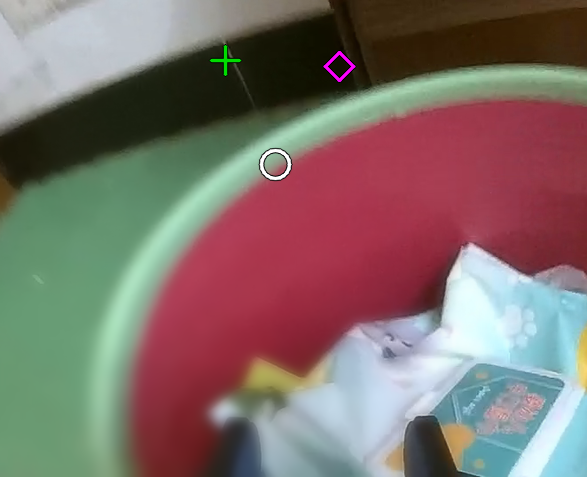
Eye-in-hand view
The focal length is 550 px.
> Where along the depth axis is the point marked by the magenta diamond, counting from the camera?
689 mm
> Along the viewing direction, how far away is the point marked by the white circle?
234 mm
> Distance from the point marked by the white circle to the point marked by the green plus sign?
516 mm
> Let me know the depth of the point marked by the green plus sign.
700 mm
